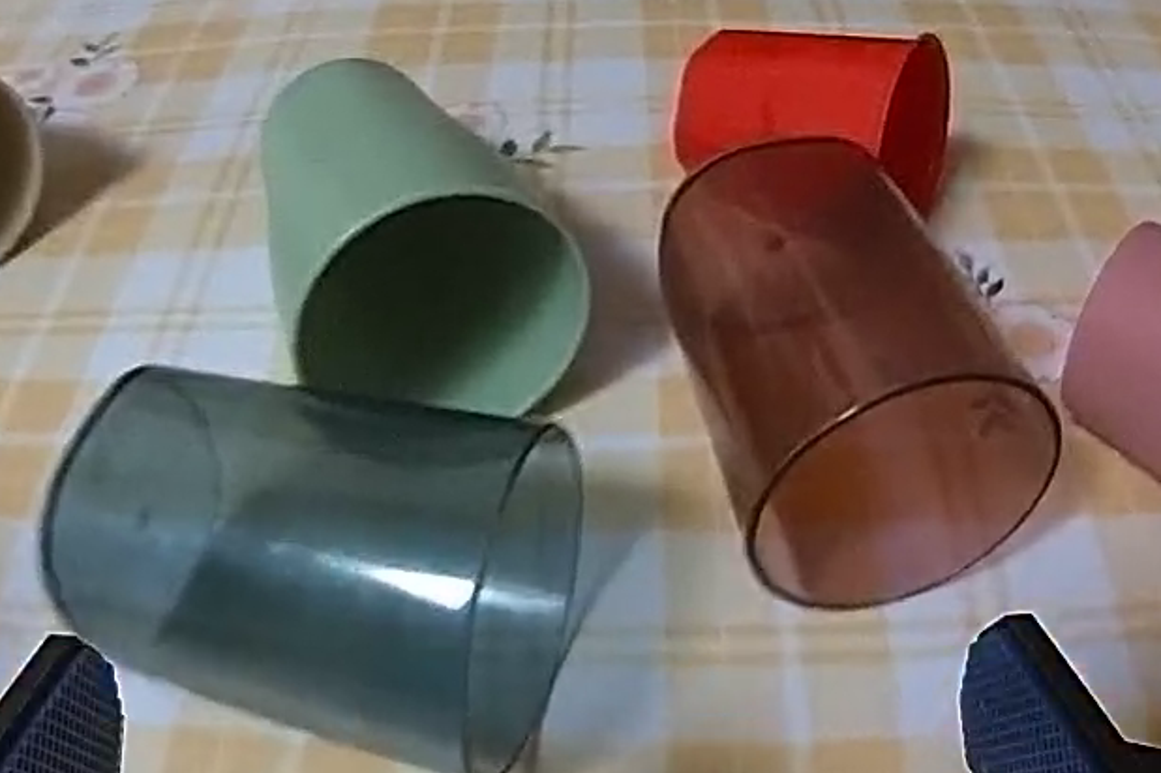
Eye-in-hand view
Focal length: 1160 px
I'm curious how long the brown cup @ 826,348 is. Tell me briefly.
Approximately 10.5 cm.
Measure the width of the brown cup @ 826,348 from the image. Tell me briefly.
roughly 6.1 cm
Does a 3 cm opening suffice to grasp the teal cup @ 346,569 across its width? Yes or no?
No.
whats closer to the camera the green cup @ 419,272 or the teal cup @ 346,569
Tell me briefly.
The teal cup, by the look of it.
